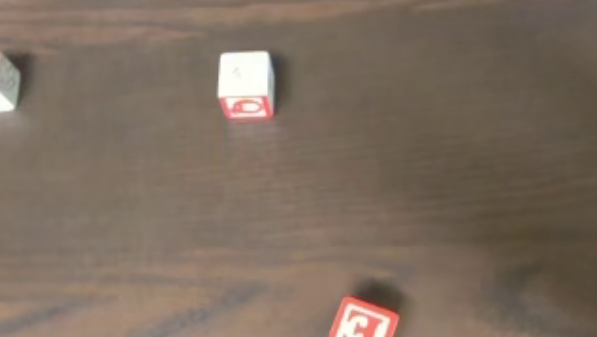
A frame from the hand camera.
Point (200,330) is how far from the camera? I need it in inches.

13.5 in

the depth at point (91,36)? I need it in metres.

0.435 m

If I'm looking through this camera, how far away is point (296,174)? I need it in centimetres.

37.8 cm

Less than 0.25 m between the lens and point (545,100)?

Nope

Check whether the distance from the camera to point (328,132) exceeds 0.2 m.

Yep

